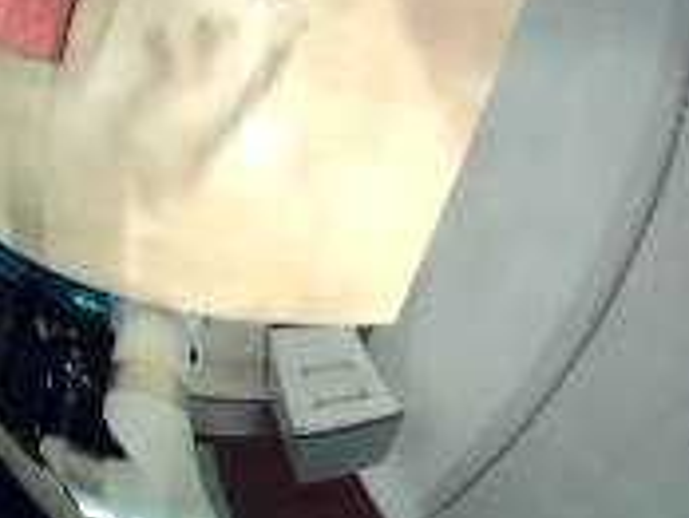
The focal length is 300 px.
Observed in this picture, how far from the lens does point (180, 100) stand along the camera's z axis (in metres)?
0.249

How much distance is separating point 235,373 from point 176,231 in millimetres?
1473

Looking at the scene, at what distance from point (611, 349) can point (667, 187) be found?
0.390m

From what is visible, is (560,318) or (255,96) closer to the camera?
(255,96)

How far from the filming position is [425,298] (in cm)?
109.6

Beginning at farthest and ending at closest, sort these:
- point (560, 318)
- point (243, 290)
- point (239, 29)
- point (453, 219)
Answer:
point (453, 219) > point (560, 318) > point (243, 290) > point (239, 29)

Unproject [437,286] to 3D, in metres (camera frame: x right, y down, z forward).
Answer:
(0.315, 0.107, 1.041)

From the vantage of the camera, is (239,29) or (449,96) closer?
(239,29)

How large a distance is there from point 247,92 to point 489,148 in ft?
2.603

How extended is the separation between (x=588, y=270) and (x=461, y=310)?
0.434 m

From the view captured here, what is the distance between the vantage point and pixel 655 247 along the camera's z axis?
16.42 inches

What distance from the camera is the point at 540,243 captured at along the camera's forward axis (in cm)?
68.0

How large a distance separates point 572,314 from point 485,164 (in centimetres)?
51.5

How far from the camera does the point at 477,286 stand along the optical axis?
882 millimetres

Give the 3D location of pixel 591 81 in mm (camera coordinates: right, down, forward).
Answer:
(615, -407, 473)

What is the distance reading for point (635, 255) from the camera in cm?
46.5

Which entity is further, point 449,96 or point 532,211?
point 532,211

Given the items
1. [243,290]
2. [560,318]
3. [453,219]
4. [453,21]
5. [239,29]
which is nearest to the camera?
[239,29]

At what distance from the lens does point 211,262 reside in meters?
0.353

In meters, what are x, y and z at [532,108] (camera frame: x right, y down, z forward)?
(0.528, -0.401, 0.649)

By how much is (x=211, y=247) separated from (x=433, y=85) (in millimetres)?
319

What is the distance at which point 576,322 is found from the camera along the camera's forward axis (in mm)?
607

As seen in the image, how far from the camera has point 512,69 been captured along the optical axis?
688 mm
